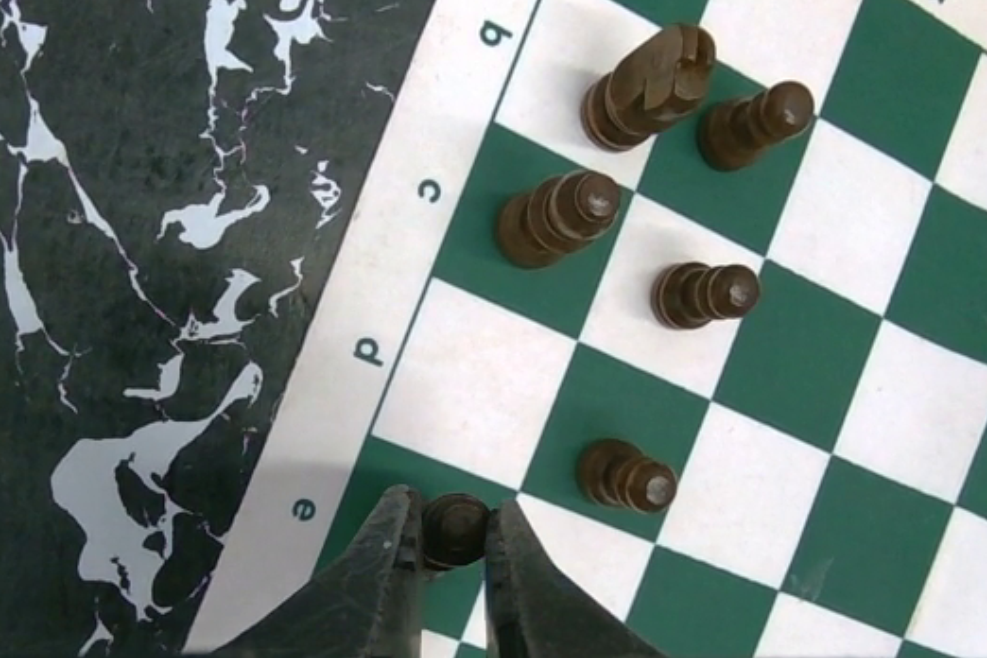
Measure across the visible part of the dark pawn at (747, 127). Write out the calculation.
Real size ~ 2.8 cm
Endpoints: (700, 151), (810, 96)
Size in pixels = sqrt((810 - 700)**2 + (151 - 96)**2) = 123 px
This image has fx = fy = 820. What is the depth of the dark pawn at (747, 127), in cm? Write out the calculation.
Depth = focal length * real size / size in pixels = 820 * 2.8 / 123 = 18.7 cm
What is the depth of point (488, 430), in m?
0.185
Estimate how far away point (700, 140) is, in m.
0.189
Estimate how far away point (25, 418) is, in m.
0.165
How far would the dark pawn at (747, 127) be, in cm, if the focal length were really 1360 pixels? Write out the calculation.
Depth = focal length * real size / size in pixels = 1360 * 2.8 / 123 = 31.0 cm
